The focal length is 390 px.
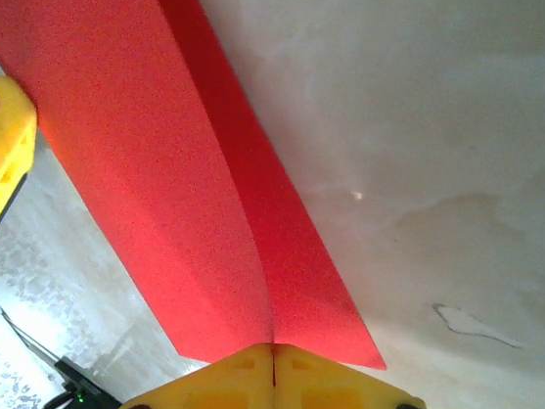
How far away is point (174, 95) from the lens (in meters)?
0.090

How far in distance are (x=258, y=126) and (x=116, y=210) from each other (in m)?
0.080

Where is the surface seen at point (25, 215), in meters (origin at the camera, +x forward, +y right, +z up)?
(0.237, -0.154, -0.007)

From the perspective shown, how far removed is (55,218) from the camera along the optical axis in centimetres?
20.4

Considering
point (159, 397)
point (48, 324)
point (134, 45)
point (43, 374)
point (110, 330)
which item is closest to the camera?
point (159, 397)

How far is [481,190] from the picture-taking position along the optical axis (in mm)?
64

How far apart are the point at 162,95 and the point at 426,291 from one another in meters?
0.075

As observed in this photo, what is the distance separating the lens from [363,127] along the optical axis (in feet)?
0.233

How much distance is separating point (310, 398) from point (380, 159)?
0.046 meters

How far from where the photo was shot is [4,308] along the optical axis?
1.957ft

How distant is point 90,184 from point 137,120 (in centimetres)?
5.2

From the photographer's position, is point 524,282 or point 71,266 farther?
point 71,266

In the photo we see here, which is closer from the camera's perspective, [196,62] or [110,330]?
[196,62]

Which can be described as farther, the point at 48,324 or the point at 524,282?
the point at 48,324

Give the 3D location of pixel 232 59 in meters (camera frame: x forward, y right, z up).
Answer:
(0.081, -0.008, 0.030)

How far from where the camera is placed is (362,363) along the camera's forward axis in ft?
0.346

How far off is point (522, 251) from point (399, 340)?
0.040 m

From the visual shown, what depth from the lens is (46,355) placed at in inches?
21.96

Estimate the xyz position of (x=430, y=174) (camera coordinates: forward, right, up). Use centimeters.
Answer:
(6.8, 2.8, 0.5)

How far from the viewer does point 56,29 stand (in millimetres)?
105

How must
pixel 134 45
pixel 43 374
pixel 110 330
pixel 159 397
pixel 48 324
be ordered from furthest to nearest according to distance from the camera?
pixel 43 374
pixel 48 324
pixel 110 330
pixel 134 45
pixel 159 397

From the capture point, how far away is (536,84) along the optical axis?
53 mm
